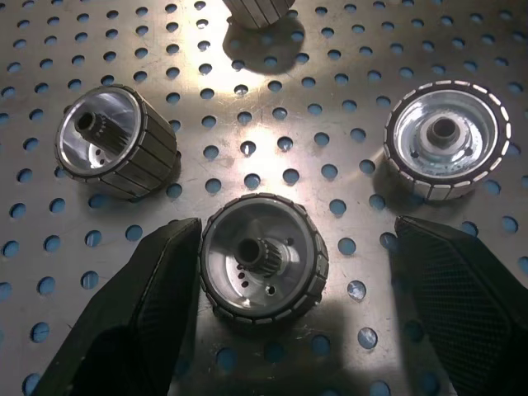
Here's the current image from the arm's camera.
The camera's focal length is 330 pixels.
| width of the metal roller @ [114, 144] in scene | 41 millimetres. |
| the metal roller @ [114, 144] depth from viewpoint | 109 millimetres. |
